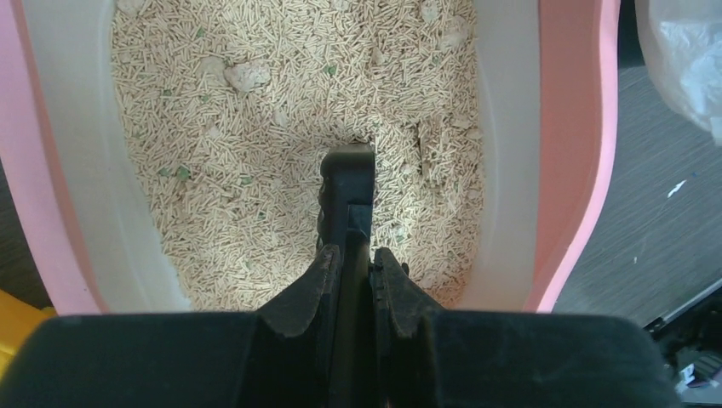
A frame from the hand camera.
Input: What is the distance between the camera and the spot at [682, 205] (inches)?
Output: 16.3 inches
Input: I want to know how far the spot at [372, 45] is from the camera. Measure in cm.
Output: 25.5 centimeters
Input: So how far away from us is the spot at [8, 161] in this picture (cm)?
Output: 10.9 centimeters
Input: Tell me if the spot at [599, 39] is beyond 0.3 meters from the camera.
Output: nope
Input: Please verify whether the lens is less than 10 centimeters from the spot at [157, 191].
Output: nope
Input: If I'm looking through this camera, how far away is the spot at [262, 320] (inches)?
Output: 1.6 inches
